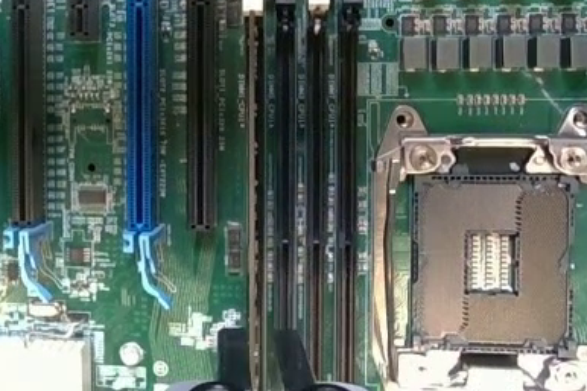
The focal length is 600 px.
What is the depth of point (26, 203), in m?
0.207
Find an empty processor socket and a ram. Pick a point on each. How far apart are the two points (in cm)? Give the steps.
Empty processor socket: at (494, 259), depth ≈ 19.7 cm
Ram: at (254, 206), depth ≈ 19.0 cm
Offset in the image plane ≈ 8.2 cm
Depth offset = 19.7 - 19.0 = 0.7 cm
Total distance = √(offset in the image plane² + depth offset²) = √(8.2² + 0.7²) = 8.2 cm
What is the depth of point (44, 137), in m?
0.214
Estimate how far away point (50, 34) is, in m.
0.213
